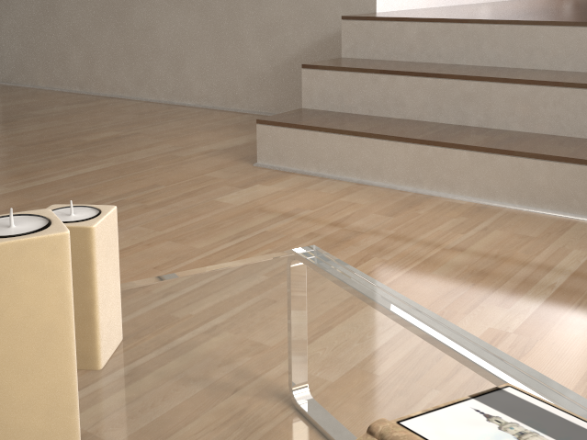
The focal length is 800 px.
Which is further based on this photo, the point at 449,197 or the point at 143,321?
the point at 449,197

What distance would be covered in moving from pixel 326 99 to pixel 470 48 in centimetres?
50

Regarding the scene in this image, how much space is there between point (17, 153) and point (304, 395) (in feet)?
7.56

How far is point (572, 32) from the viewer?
2.36 metres

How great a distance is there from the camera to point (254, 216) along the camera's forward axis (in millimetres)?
2057

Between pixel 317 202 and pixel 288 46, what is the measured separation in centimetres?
132

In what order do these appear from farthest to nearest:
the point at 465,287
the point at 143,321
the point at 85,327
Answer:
the point at 465,287
the point at 143,321
the point at 85,327

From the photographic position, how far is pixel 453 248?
1.81 m

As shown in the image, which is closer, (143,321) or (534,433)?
(534,433)

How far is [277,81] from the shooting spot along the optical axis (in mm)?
3373

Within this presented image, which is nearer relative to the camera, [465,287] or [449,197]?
[465,287]

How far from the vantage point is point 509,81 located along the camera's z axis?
7.43ft

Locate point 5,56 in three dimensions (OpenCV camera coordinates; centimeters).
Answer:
(-163, -92, 446)

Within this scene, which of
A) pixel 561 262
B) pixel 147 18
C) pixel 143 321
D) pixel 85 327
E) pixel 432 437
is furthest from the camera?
pixel 147 18

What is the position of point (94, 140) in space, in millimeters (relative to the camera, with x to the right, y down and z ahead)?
(-742, -297, 2987)

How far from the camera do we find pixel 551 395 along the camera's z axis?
713 millimetres

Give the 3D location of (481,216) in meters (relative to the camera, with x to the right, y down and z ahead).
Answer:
(0.47, -0.01, 2.03)

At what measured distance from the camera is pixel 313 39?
10.5 ft

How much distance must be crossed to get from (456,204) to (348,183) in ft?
1.15

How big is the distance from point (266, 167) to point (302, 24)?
37.1 inches

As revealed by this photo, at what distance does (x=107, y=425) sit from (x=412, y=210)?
4.88 ft

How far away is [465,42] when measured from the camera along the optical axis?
257cm

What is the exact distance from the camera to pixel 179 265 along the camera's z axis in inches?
68.3
